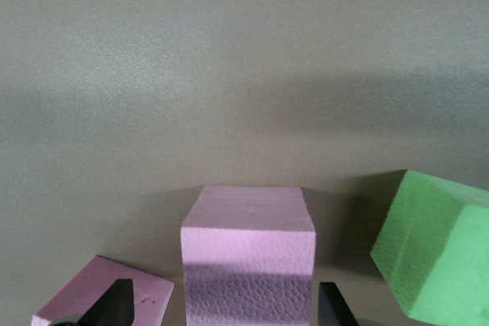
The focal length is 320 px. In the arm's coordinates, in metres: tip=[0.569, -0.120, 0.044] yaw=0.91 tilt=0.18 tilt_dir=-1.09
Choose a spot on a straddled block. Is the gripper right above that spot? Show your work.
Straddled block: at (247, 261)
Going straight down, the gripper lands at: (226, 298)
Gap right in the image ≈ 0.013 m
Gap up in the image ≈ 0.029 m
Image right, in the arm's axes = (cos(yaw), sin(yaw)) = (cos(0.91), sin(0.91)) = (0.614, 0.790)
Image up, in the arm's axes = (-sin(yaw), cos(yaw)) = (-0.790, 0.614)
Move = gap right · image right + gap up · image up = 0.013 · (0.614, 0.790) + 0.029 · (-0.790, 0.614) = (-0.015, 0.028) m
Target = tip + move = (0.569, -0.120) + (-0.015, 0.028) = (0.554, -0.092) m
Distance to move = √((-0.015)² + 0.028²) = 0.032 m
Lined up (within 0.02 m)? 0.032 ≥ 0.02, so no
